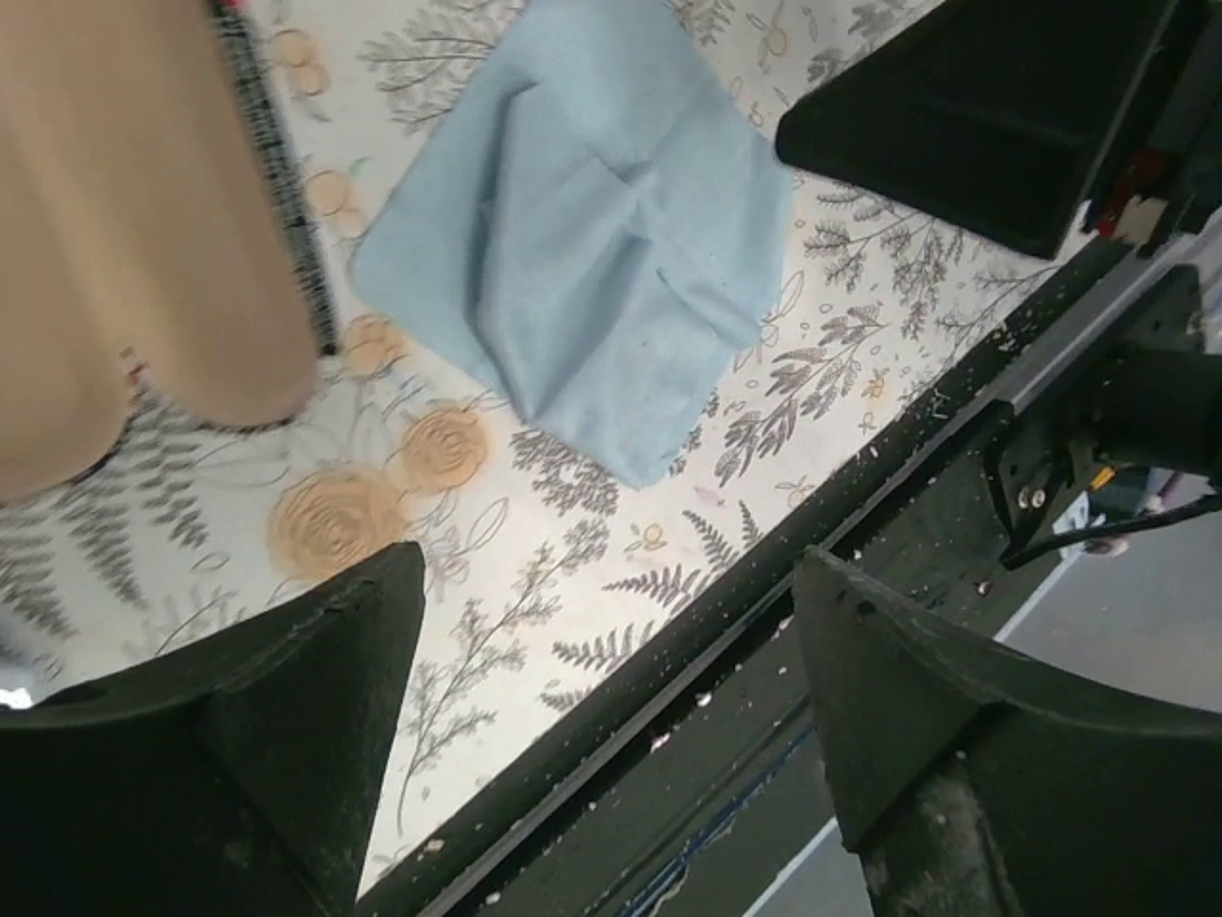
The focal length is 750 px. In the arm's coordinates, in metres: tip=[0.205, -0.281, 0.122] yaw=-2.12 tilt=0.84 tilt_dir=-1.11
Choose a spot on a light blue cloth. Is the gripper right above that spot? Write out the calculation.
Light blue cloth: pixel (579, 243)
Going straight down, the gripper lands at: (436, 470)
Offset right in the image ~ 0.043 m
Offset up in the image ~ 0.071 m
Image right, in the arm's axes = (cos(yaw), sin(yaw)) = (cos(-2.12), sin(-2.12)) = (-0.522, -0.853)
Image up, in the arm's axes = (-sin(yaw), cos(yaw)) = (0.853, -0.522)
Move = offset right * image right + offset up * image up = 0.043 * (-0.522, -0.853) + 0.071 * (0.853, -0.522) = (0.038, -0.074) m
New position = tip + move = (0.205, -0.281) + (0.038, -0.074) = (0.243, -0.355) m
Distance to move = sqrt(0.038**2 + (-0.074)**2) = 0.083 m
Lined up (within 0.02 m)? 0.083 >= 0.02, so no
